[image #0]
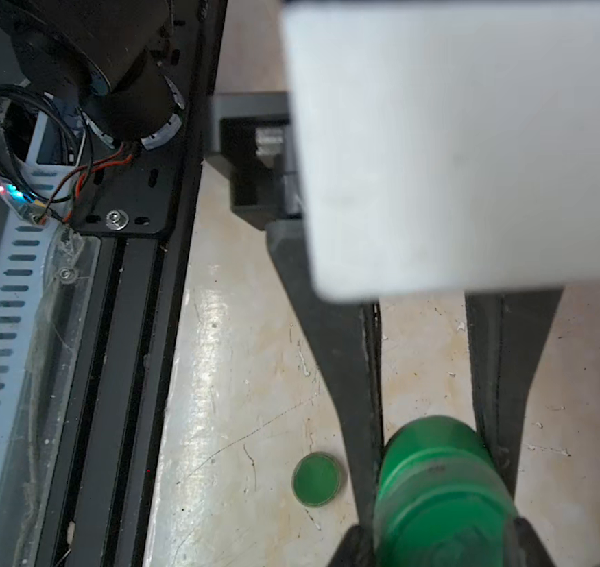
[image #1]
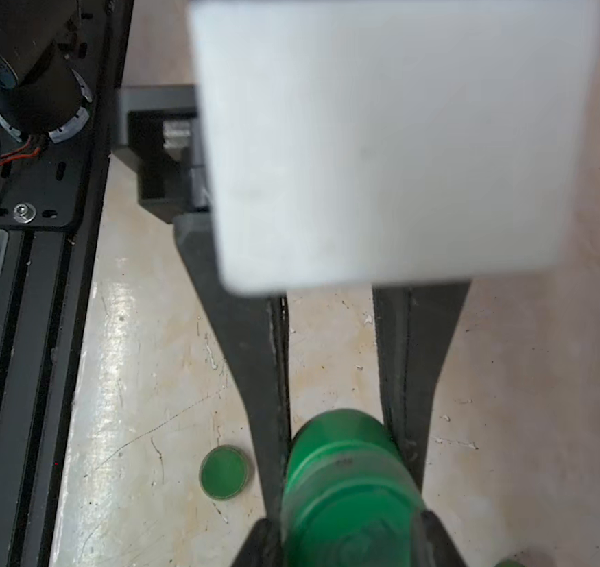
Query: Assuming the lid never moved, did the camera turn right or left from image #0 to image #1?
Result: right
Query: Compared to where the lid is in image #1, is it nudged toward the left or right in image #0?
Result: right
